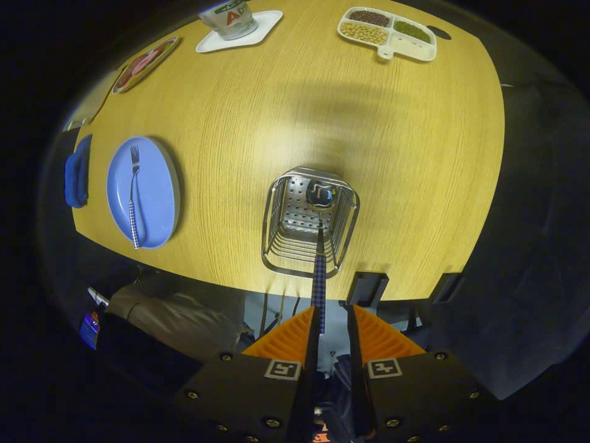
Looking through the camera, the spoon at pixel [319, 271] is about 174 millimeters away.
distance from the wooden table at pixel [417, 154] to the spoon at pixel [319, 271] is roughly 209 millimeters
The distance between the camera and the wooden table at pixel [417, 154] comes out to 216 millimeters.
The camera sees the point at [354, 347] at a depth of 81 millimeters.
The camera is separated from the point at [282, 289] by 321 millimeters.
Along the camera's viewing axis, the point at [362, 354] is 71 millimeters out.
